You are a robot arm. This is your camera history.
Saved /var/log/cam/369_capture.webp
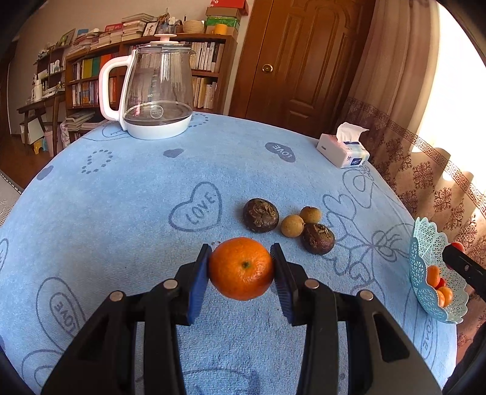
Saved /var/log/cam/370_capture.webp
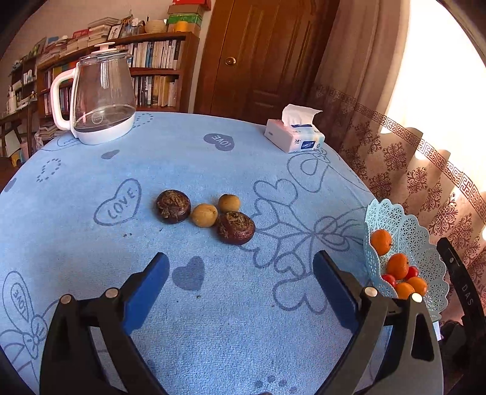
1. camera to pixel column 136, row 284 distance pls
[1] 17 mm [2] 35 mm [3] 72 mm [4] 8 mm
3
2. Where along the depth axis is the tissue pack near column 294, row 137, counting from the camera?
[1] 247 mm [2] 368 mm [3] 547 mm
2
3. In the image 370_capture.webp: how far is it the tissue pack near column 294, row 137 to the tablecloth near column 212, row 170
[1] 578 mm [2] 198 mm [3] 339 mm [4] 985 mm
2
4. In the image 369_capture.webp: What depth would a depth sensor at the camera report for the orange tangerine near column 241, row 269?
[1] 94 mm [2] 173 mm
1
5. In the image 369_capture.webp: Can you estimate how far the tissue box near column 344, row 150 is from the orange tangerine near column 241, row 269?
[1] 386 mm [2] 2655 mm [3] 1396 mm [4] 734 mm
1
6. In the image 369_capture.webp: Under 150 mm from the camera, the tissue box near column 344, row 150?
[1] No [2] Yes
1
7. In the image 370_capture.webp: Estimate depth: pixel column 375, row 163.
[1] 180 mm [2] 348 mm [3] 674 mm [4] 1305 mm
3
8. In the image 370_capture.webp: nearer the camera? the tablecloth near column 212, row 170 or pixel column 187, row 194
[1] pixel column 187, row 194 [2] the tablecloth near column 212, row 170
1
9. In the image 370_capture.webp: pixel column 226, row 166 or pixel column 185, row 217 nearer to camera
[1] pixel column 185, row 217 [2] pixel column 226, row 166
1
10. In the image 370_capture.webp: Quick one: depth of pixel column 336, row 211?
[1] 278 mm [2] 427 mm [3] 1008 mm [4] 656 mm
1
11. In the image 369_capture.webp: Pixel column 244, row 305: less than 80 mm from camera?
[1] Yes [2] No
2
